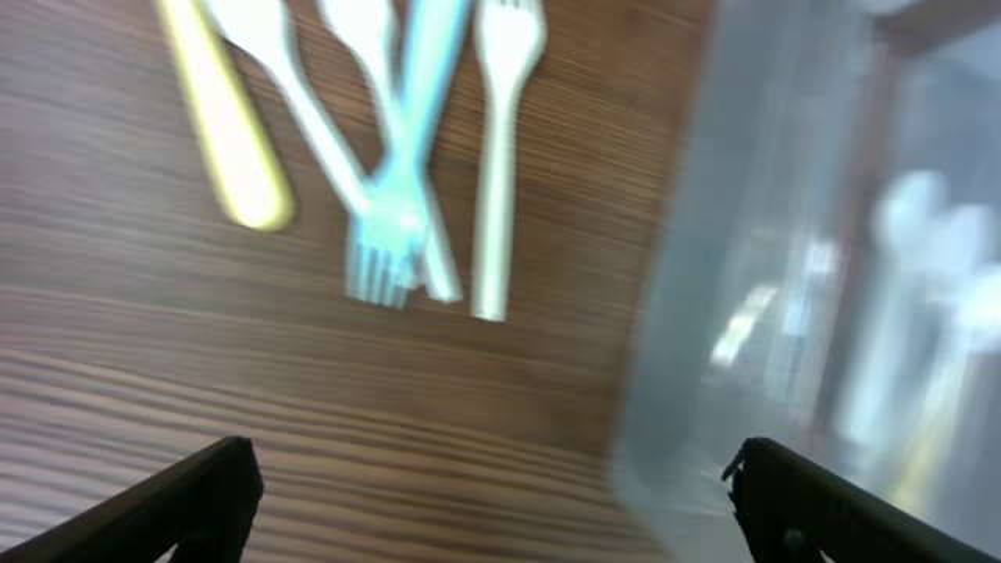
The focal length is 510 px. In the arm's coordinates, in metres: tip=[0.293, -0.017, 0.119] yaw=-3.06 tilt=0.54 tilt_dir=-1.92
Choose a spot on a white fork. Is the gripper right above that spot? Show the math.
White fork: at (509, 39)
Where the gripper would land: (424, 368)
Gap right in the image ≈ 0.034 m
Gap up in the image ≈ 0.147 m
Image right, in the arm's axes = (cos(yaw), sin(yaw)) = (cos(-3.06), sin(-3.06)) = (-0.997, -0.082)
Image up, in the arm's axes = (-sin(yaw), cos(yaw)) = (0.082, -0.997)
Move = gap right × image right + gap up × image up = 0.034 × (-0.997, -0.082) + 0.147 × (0.082, -0.997) = (-0.022, -0.149) m
New position = tip + move = (0.293, -0.017) + (-0.022, -0.149) = (0.271, -0.166) m
Distance to move = √((-0.022)² + (-0.149)²) = 0.151 m
Lined up (within 0.02 m)? 0.151 ≥ 0.02, so no
